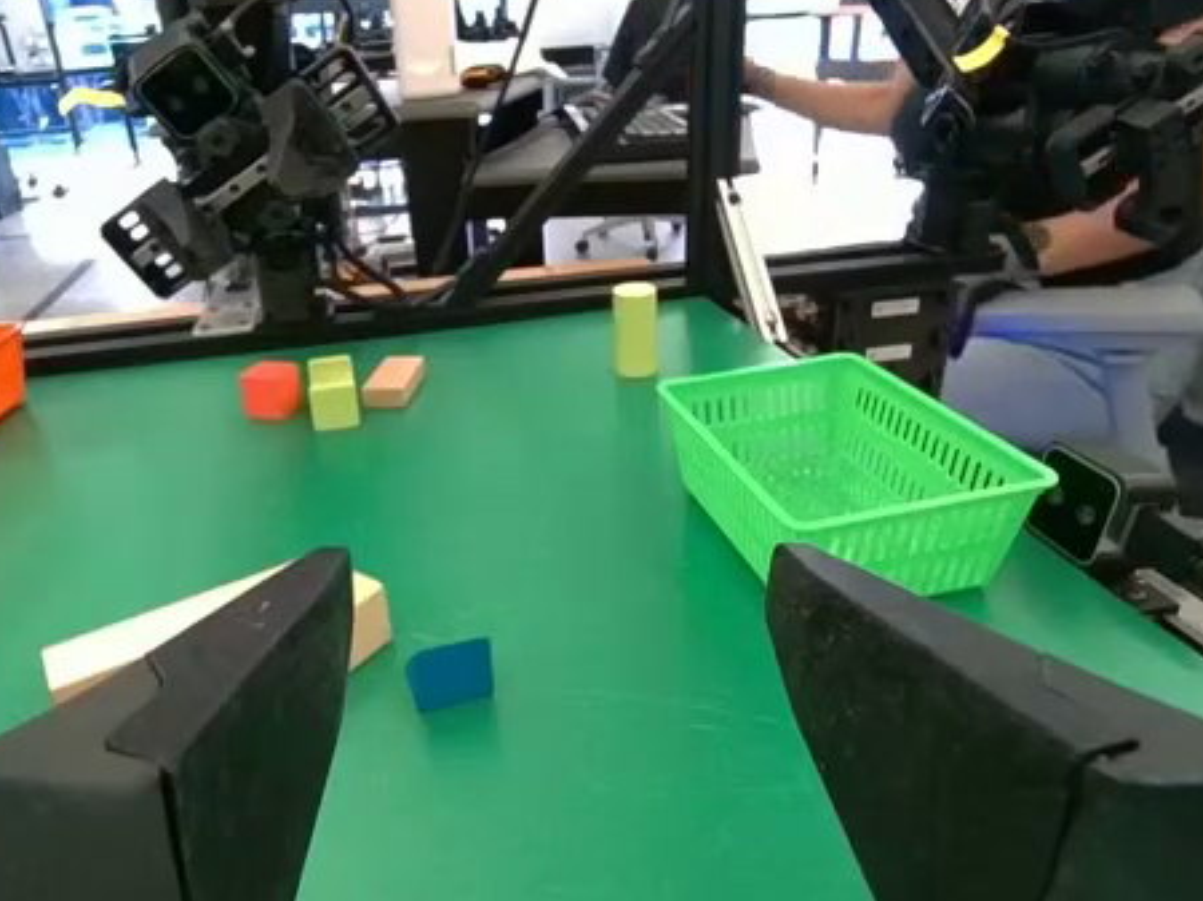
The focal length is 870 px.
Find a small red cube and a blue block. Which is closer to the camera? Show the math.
Small red cube: at (271, 383), depth ≈ 57.8 cm
Blue block: at (450, 672), depth ≈ 32.4 cm
Comparison: 32.4 < 57.8
Closer: blue block
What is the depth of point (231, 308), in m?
0.75
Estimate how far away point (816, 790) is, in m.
0.28
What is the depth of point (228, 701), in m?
0.07
